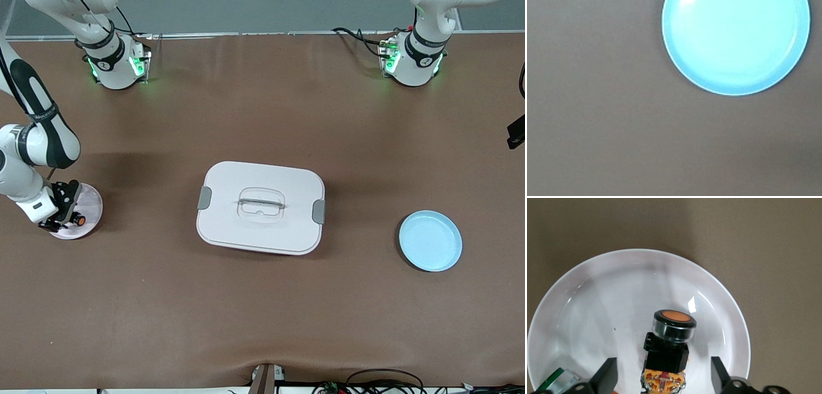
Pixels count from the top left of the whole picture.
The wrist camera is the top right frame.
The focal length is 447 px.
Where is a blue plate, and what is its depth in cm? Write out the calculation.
Pixel: (737, 18)
Edges: (661, 21), (810, 21)
Apparent size = 810 - 661 = 149 px
Physical size ≈ 18.6 cm
Distance = focal length * physical size / apparent size = 447 * 18.6 / 149 = 55.8 cm
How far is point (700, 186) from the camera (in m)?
0.622
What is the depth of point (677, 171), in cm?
62.1
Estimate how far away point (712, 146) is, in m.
0.610
